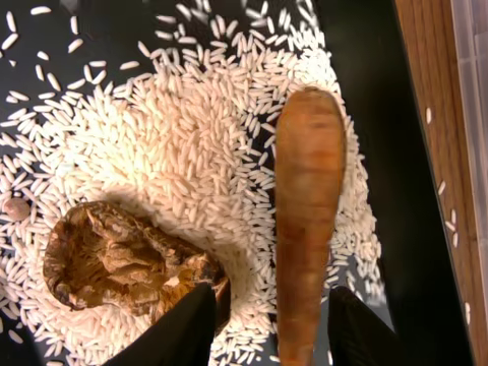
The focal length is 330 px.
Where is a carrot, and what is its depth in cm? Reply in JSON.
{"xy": [309, 163], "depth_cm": 11.6}
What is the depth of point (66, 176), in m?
0.125
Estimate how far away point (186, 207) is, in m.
0.130
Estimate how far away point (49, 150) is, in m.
0.124
